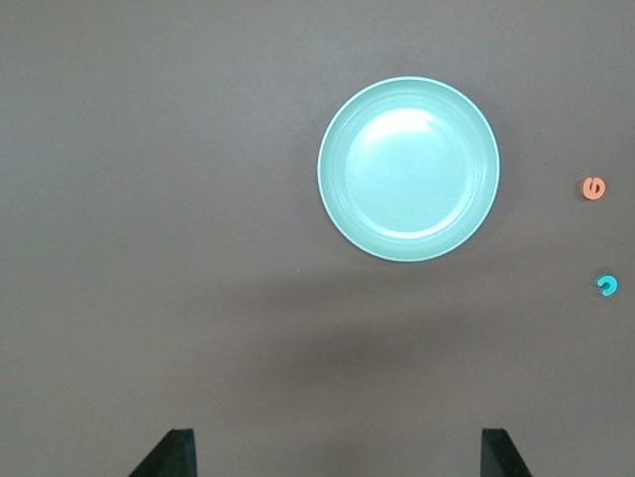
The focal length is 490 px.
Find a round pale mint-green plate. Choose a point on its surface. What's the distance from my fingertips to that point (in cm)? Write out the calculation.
Where the fingertips would meet: at (340, 439), depth ≈ 16.4 cm
Round pale mint-green plate: at (409, 156), depth ≈ 53.8 cm
Ahead = object depth − fingertip depth = 53.8 − 16.4 = 37.4 cm
Right of the fingertips ≈ 5.4 cm
Down from the fingertips ≈ -17.3 cm
Straight-line distance = √(ahead² + right² + down²) = √(37.4² + 5.4² + (-17.3)²) = 41.6 cm
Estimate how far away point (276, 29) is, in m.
0.516
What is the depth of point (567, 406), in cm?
60.7
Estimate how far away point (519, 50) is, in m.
0.525
